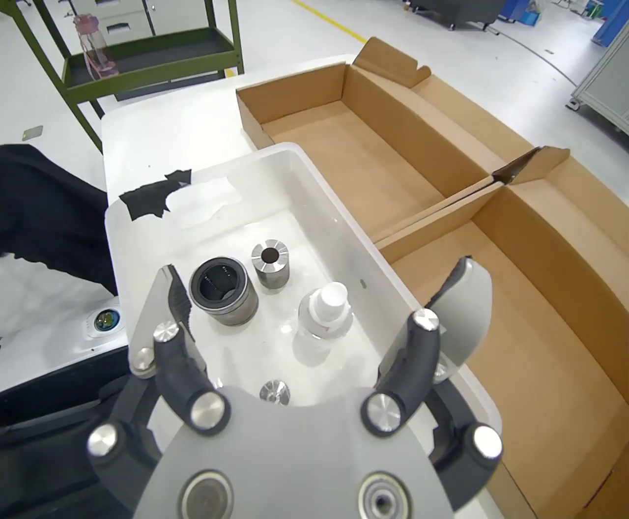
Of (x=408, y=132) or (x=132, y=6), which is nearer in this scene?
(x=408, y=132)

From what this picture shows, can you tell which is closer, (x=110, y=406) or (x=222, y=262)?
(x=222, y=262)

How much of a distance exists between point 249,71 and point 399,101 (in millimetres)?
1856

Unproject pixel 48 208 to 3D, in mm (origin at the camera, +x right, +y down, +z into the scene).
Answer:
(-477, -77, 404)

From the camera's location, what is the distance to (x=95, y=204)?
1.550ft

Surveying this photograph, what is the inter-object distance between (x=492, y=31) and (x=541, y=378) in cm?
409.4

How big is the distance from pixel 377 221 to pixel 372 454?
0.29 metres

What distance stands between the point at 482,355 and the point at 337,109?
0.45m

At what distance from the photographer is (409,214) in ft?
1.07

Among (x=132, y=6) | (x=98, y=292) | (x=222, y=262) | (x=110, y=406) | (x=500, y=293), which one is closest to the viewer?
(x=222, y=262)

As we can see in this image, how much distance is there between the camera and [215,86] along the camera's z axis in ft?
1.57

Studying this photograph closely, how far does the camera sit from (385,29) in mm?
2269

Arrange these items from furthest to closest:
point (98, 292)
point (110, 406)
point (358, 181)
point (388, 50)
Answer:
point (98, 292) > point (110, 406) > point (388, 50) > point (358, 181)

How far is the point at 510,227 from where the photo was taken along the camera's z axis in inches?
10.99

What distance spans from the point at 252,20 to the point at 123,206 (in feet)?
10.25

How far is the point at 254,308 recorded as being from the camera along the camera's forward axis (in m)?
0.25

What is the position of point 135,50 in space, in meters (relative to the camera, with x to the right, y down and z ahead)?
(-0.743, -0.864, 0.945)

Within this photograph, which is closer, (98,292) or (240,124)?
(240,124)

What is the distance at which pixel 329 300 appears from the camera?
0.424 feet

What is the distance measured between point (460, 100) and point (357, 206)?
0.38m

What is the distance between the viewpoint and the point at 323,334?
0.16 m

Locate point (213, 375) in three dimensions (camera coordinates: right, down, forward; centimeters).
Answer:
(-9.4, 12.6, 23.2)

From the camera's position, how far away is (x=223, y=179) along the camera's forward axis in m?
0.24
